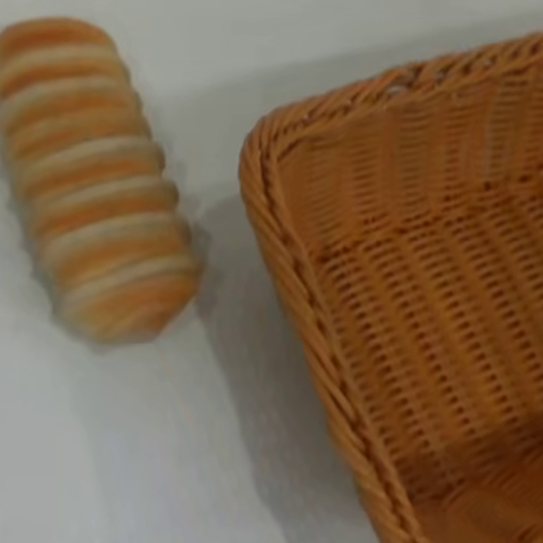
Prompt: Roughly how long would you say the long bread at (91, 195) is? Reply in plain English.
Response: Maybe 0.14 m.

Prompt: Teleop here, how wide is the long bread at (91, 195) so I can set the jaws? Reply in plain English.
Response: About 0.06 m, judging by the image.

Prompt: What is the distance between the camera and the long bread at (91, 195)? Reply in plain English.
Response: It's 0.38 m away.

